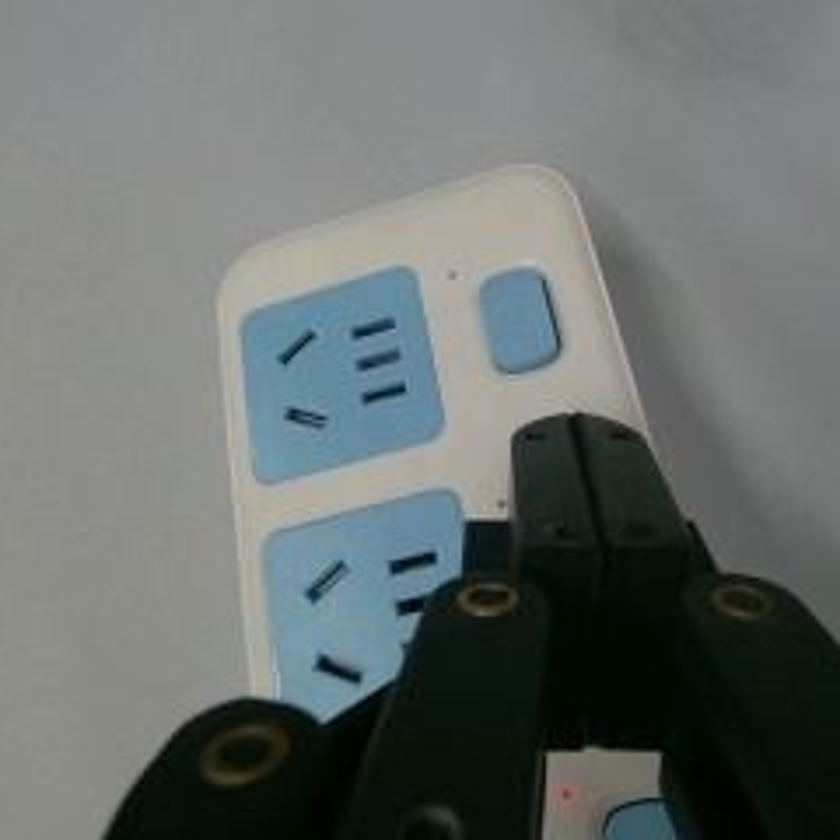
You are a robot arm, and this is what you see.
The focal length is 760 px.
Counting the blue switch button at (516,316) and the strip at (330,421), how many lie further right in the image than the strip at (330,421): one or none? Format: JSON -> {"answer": "one"}
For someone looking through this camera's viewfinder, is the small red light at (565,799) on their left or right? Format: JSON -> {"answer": "right"}
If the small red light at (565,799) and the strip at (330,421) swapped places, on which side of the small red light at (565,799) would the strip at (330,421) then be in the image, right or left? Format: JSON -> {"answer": "right"}
